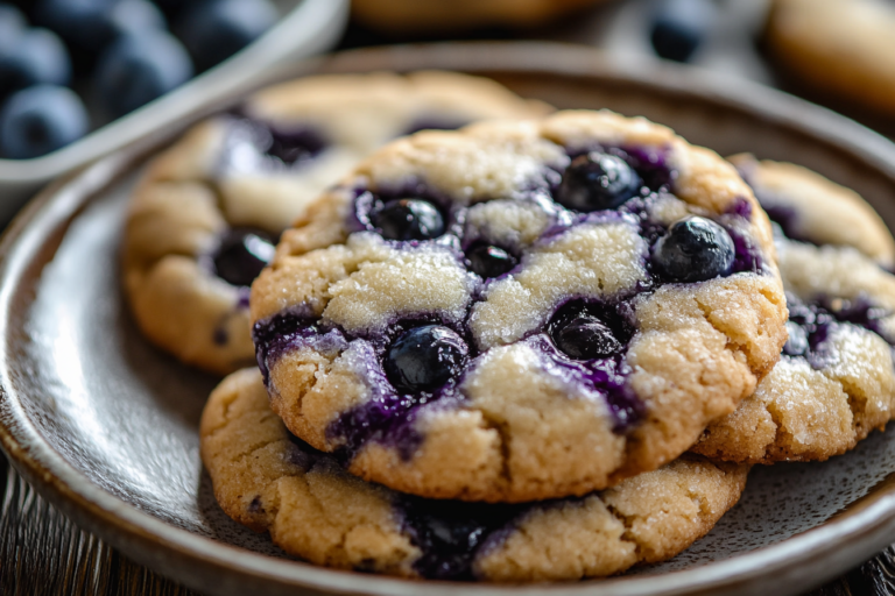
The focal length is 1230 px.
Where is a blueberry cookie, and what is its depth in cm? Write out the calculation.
Pixel: (444, 527)
Endpoints: (211, 476), (705, 532)
Span in the image = √((705 − 211)² + (532 − 476)²) = 497 px
Actual span ≈ 7.3 cm
Depth = focal length × actual span ÷ span in the image = 1230 × 7.3 ÷ 497 = 18.1 cm
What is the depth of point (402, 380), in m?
0.179
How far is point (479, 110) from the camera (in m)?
0.266
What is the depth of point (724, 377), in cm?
17.8
